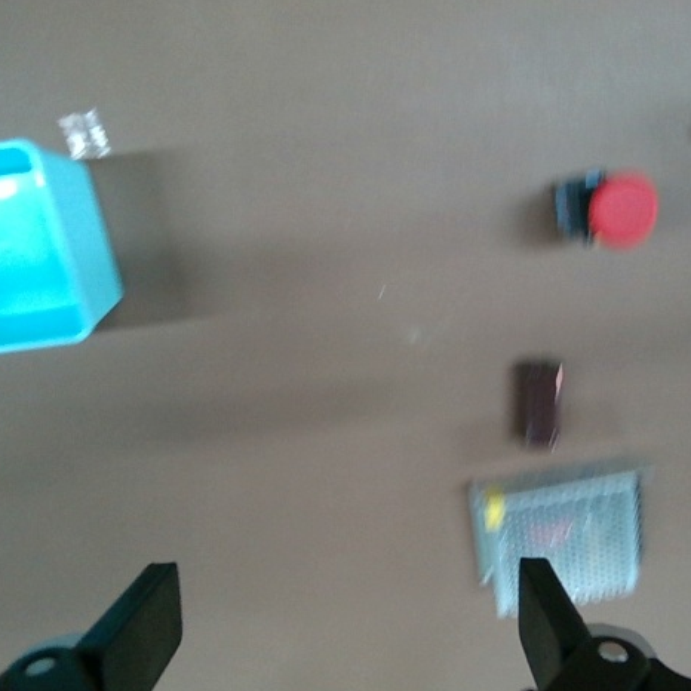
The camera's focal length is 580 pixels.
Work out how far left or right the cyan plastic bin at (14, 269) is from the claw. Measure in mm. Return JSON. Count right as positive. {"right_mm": -241}
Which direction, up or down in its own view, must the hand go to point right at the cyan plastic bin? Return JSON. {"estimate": "up"}
